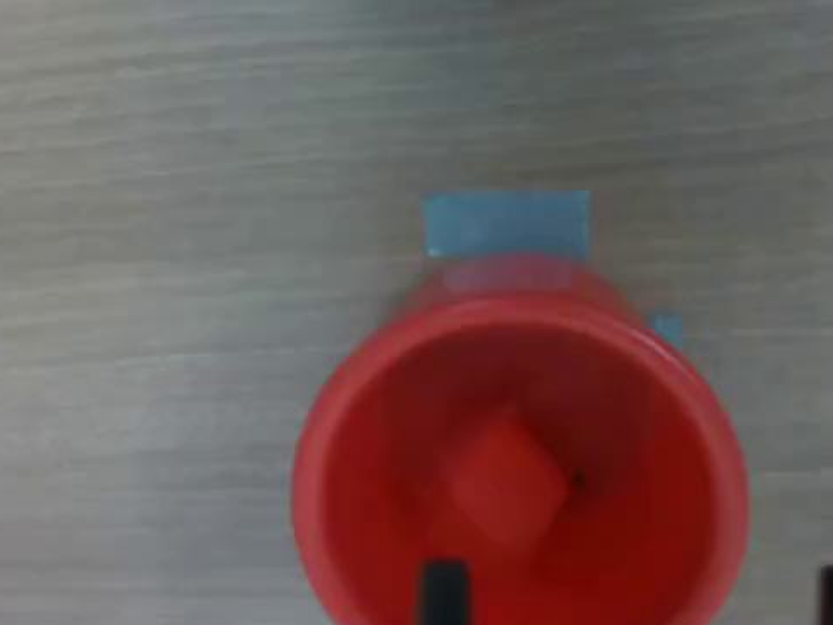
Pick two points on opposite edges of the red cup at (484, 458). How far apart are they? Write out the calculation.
True size ≈ 9.0 cm
Opposite edges: (297, 458), (742, 458)
Apparent size = 742 - 297 = 445 px
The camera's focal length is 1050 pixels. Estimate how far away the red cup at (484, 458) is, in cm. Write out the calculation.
Distance from the camera = focal length · true size / apparent size = 1050 · 9.0 / 445 = 21.2 cm
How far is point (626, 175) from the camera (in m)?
0.278
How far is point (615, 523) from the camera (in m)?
0.270
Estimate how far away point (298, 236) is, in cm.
28.8
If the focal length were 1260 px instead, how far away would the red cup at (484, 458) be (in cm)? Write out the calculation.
Distance from the camera = focal length · true size / apparent size = 1260 · 9.0 / 445 = 25.5 cm
